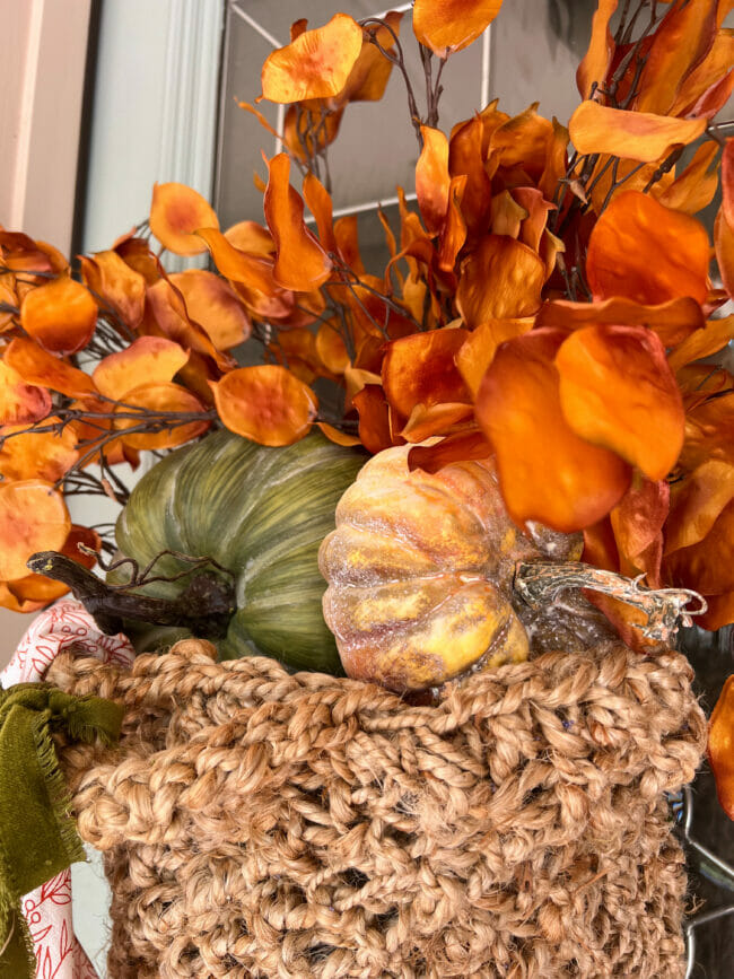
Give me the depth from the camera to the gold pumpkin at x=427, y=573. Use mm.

It's roughly 487 mm from the lens.

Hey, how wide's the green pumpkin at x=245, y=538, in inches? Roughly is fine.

Just about 5 in.

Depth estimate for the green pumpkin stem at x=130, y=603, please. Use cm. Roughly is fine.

Depth: 54 cm.

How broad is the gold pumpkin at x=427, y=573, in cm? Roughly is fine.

9 cm or so.

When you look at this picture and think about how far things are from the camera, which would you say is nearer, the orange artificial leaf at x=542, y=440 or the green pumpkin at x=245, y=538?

The orange artificial leaf is nearer.

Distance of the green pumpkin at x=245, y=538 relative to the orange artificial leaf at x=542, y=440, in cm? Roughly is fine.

20 cm or so.

